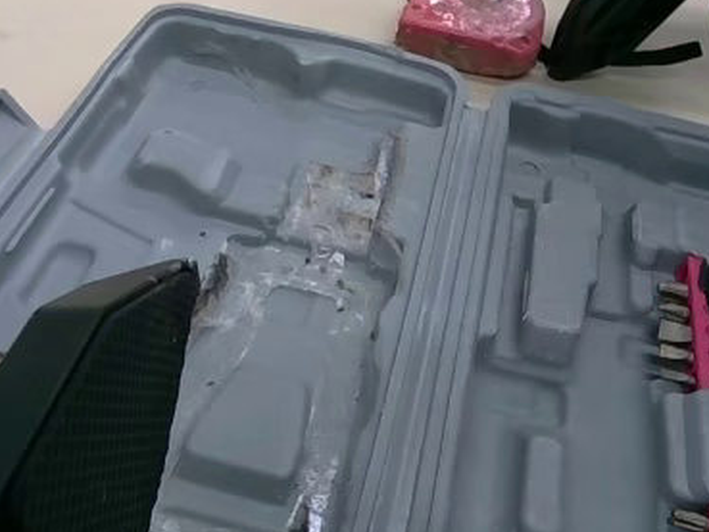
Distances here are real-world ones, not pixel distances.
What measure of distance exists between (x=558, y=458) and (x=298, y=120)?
14.1 cm

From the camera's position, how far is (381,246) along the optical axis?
8.91 inches

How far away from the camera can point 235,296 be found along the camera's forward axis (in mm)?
213

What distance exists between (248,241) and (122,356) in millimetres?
148

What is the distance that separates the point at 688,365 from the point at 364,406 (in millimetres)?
91

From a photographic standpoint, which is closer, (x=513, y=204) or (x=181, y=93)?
(x=513, y=204)

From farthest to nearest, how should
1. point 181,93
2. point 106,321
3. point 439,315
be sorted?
point 181,93
point 439,315
point 106,321

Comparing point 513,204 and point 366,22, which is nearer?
point 513,204

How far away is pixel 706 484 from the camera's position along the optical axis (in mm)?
177

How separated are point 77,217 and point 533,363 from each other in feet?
0.443

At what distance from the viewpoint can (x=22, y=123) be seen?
222 millimetres

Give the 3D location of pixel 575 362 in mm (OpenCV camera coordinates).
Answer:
(60, 26, 206)

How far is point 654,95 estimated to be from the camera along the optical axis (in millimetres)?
304

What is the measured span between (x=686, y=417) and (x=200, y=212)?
14.7 cm

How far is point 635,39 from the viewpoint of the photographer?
0.293m

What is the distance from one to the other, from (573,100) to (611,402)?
0.369ft

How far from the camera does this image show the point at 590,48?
0.294 meters

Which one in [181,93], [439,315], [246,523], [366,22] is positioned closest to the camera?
[246,523]

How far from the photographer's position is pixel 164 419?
92 millimetres

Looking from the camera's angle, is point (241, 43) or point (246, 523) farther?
point (241, 43)

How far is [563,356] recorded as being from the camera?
0.205 m

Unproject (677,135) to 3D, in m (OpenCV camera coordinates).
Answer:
(0.113, -0.046, 0.257)

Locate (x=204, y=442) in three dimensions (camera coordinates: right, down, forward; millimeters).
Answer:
(-36, 42, 186)
